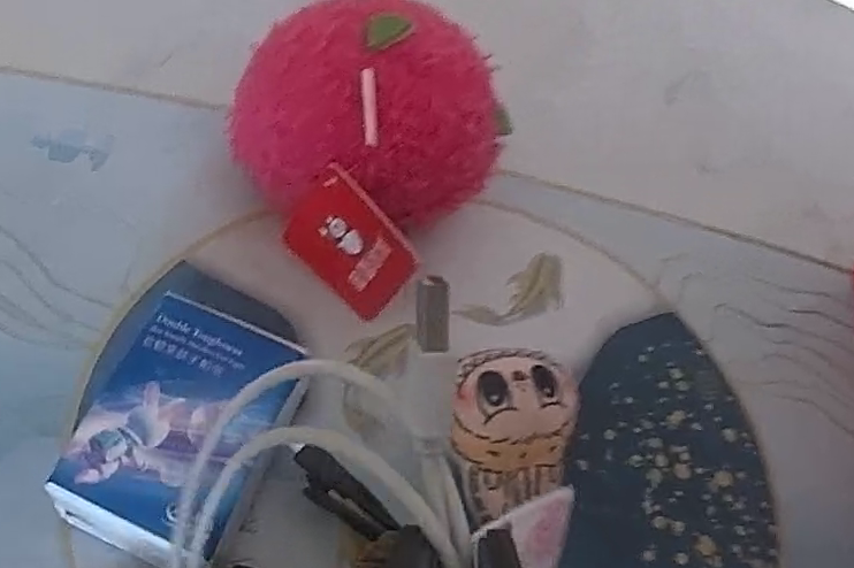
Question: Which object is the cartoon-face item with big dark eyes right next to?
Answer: It is right next to the white cable.

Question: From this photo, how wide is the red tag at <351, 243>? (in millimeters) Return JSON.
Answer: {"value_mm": 46}

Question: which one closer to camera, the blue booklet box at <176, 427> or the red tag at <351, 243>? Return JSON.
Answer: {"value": "blue booklet box"}

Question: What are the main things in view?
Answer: Fuzzy pink ball, red tag, blue packet, white cable, cartoon-face item

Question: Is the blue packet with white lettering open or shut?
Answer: It looks shut

